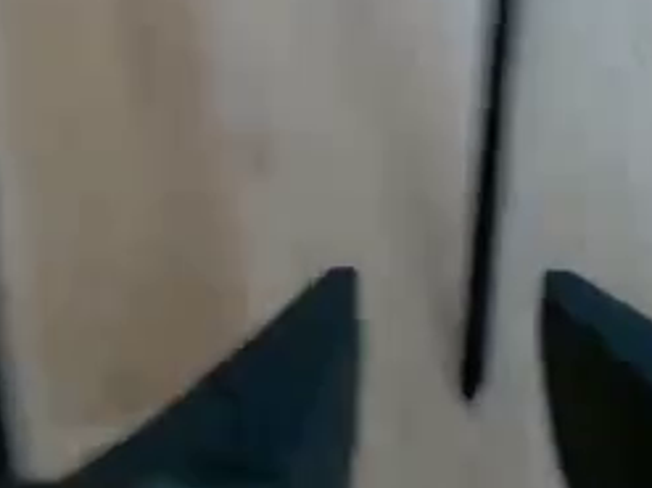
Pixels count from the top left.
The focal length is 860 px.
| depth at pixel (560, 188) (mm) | 156 |
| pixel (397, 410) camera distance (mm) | 168 |
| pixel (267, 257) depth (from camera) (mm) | 173 |
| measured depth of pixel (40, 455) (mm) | 191 |
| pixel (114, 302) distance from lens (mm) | 183 |
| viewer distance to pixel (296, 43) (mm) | 169 |
